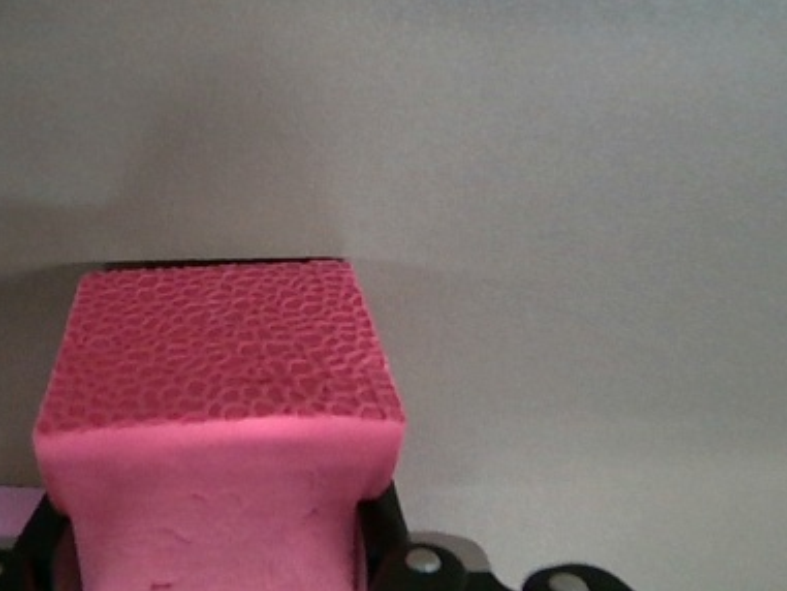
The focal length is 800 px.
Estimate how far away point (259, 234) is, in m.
0.182
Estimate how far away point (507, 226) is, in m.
0.182
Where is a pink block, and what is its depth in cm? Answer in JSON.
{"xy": [219, 422], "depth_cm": 12.4}
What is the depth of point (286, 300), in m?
0.161
